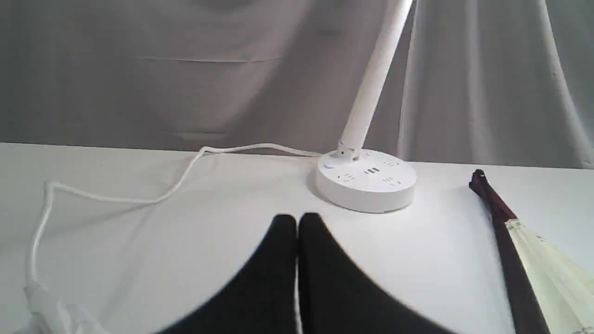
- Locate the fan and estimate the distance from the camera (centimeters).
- (515, 260), 46.2 centimetres
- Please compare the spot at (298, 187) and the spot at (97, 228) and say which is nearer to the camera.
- The spot at (97, 228).
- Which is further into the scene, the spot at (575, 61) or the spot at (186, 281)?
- The spot at (575, 61).
